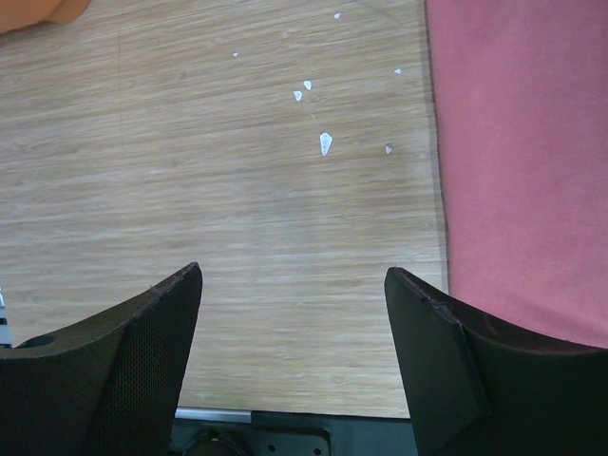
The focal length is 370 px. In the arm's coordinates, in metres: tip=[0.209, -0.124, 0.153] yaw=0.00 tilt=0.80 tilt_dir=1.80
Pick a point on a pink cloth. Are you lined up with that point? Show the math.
Pink cloth: at (520, 66)
Spot straight below the gripper: (339, 235)
Offset right in the image ≈ 0.118 m
Offset up in the image ≈ 0.115 m
Image right, in the arm's axes = (cos(yaw), sin(yaw)) = (cos(0.00), sin(0.00)) = (1.000, 0.000)
Image up, in the arm's axes = (-sin(yaw), cos(yaw)) = (0.000, 1.000)
Move = offset right × image right + offset up × image up = 0.118 × (1.000, 0.000) + 0.115 × (0.000, 1.000) = (0.118, 0.115) m
Target = tip + move = (0.209, -0.124) + (0.118, 0.115) = (0.327, -0.009) m
Length of the move = √(0.118² + 0.115²) = 0.165 m
Lined up (within 0.02 m)? 0.165 ≥ 0.02, so no
